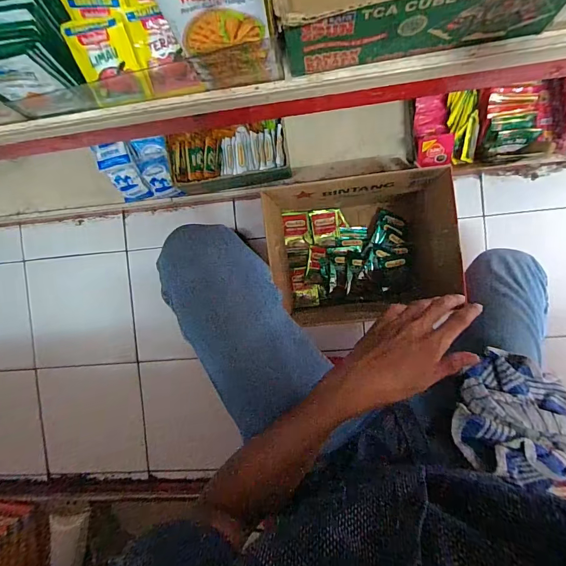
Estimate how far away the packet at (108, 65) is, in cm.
37.4
